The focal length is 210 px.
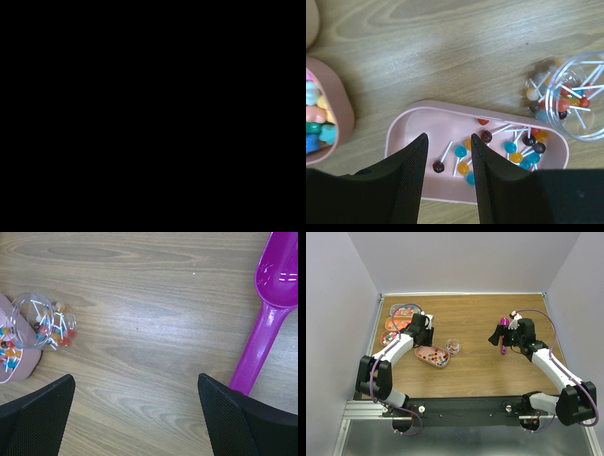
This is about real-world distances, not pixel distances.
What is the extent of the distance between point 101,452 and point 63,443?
76 mm

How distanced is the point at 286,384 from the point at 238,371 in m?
0.06

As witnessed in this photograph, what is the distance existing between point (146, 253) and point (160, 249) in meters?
0.02

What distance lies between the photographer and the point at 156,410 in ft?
0.93

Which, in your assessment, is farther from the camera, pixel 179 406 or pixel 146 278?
pixel 146 278

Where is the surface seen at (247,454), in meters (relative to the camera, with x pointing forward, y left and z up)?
(0.078, -0.037, -0.041)

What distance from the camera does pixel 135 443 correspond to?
0.955 ft

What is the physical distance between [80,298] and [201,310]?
19.5 centimetres

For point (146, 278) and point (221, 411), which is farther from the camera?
point (146, 278)

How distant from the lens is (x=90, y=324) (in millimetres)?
332

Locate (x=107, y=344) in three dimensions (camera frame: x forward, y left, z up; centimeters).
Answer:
(31.7, 6.2, -0.1)

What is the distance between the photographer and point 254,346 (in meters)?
0.21

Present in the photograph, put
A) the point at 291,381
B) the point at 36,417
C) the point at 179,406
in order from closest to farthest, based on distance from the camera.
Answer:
1. the point at 36,417
2. the point at 291,381
3. the point at 179,406

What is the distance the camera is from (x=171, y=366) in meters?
0.28

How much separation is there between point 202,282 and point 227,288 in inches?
1.22

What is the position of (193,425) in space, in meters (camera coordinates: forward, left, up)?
(0.262, -0.056, -0.102)

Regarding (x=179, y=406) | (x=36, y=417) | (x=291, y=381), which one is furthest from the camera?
(x=179, y=406)

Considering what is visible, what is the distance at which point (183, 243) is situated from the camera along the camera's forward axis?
28.1cm

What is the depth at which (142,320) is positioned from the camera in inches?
11.71

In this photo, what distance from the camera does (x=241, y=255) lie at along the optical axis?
25.3 centimetres

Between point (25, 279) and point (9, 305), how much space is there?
57mm

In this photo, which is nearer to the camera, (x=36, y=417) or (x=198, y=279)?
(x=36, y=417)

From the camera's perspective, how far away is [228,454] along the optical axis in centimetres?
9.6
